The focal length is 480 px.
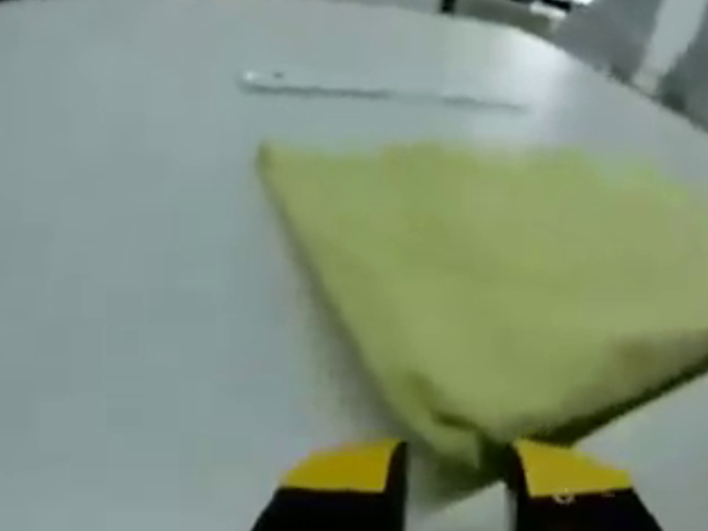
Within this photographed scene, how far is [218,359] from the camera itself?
0.160m

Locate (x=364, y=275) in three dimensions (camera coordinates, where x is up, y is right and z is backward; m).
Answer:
(-0.004, 0.004, -0.196)

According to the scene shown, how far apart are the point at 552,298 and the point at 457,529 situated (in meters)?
0.120

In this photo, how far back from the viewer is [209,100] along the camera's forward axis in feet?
1.131

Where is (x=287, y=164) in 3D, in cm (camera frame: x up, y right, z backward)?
(5.7, -4.0, -27.3)

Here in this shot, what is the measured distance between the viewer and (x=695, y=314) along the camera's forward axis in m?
0.207

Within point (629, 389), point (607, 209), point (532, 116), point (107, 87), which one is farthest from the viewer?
point (532, 116)

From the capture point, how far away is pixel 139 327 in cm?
16.4

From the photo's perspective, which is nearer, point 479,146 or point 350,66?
point 479,146

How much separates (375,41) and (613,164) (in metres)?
0.371

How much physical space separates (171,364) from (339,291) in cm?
7.1

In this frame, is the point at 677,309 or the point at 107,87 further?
the point at 107,87

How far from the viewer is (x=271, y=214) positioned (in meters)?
0.235

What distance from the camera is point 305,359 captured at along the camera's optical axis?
0.166m

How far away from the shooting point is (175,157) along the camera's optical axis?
0.267 m

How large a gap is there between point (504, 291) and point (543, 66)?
0.659 meters

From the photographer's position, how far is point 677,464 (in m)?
0.139

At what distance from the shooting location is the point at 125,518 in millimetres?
109

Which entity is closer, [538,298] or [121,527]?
[121,527]

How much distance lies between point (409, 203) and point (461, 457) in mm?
156

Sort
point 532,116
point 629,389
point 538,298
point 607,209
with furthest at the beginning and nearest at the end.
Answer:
point 532,116 → point 607,209 → point 538,298 → point 629,389

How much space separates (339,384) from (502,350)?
5.9 centimetres

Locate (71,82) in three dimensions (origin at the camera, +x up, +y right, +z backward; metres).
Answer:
(0.149, -0.253, -0.345)
